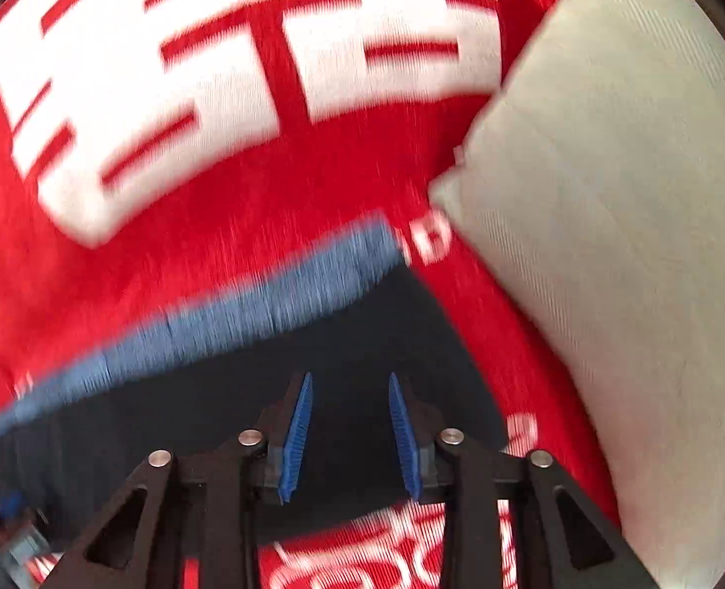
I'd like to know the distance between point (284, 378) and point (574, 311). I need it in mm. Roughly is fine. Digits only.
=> 159
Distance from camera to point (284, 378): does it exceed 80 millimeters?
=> yes
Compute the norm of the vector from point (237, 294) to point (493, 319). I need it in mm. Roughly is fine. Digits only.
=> 154
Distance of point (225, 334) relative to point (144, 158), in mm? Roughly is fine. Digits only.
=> 120
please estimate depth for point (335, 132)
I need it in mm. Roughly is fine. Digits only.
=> 173
